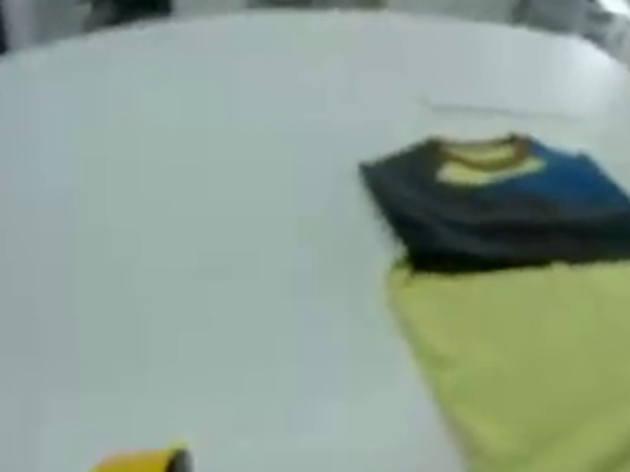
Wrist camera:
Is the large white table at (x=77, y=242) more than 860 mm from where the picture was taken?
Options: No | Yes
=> No
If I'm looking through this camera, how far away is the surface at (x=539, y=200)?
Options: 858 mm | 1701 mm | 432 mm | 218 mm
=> 432 mm
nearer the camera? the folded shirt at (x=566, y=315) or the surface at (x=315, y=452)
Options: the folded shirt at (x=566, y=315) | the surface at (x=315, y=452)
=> the surface at (x=315, y=452)
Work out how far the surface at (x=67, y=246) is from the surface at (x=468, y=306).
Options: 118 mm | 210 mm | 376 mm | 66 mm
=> 376 mm
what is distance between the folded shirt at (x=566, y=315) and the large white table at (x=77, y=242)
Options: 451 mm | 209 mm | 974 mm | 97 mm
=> 451 mm
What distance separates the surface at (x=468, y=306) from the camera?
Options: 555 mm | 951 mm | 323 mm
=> 323 mm
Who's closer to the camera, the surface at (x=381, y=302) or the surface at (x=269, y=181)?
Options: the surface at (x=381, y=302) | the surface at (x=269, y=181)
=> the surface at (x=381, y=302)
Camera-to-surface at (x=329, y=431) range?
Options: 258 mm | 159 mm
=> 258 mm
